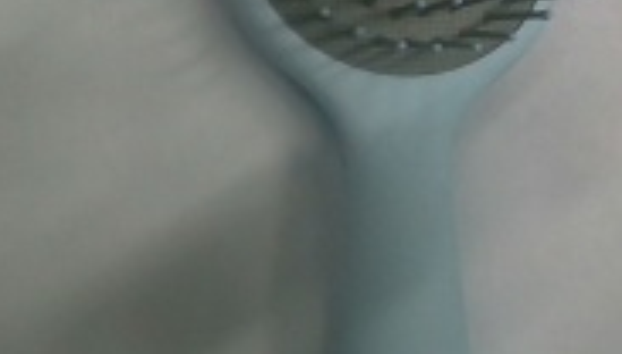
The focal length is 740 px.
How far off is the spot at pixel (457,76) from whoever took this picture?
about 156 millimetres
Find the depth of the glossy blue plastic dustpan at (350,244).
I don't see a glossy blue plastic dustpan.
